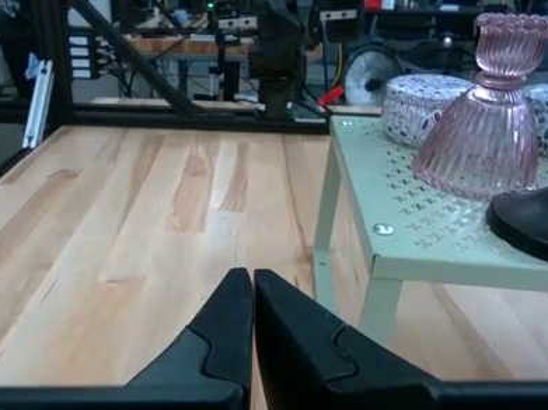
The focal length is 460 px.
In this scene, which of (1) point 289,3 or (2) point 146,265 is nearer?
(2) point 146,265

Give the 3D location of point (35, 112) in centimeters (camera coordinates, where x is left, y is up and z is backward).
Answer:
(36.5, 14.3, -66.5)

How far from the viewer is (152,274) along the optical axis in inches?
15.49

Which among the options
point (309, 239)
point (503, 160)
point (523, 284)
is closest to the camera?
point (523, 284)

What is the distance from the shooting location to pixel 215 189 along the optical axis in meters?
0.561

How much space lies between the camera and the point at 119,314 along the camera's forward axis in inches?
13.56

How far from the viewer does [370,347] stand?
0.230 ft

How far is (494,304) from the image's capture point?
40.3 centimetres

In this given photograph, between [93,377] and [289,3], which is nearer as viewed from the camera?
[93,377]

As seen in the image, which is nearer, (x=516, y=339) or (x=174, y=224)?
(x=516, y=339)

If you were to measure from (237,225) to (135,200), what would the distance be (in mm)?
130

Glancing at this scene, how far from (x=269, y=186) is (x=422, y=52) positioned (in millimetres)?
3611

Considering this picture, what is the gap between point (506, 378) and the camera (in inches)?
12.96

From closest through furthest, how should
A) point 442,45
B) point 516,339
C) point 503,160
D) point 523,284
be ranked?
point 523,284
point 503,160
point 516,339
point 442,45

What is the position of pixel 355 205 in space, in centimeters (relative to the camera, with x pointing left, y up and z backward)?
(-4.2, 0.0, -25.1)

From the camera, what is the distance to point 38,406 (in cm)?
3.1

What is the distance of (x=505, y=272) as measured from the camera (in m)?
0.202

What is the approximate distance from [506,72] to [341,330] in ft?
0.773

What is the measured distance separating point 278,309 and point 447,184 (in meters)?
0.216

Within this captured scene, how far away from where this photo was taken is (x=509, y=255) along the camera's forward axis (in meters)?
0.209

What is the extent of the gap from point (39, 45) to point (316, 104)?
17.96 inches

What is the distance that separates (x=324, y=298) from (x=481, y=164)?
0.557 feet

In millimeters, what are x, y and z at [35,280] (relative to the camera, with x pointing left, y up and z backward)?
(206, -65, -370)
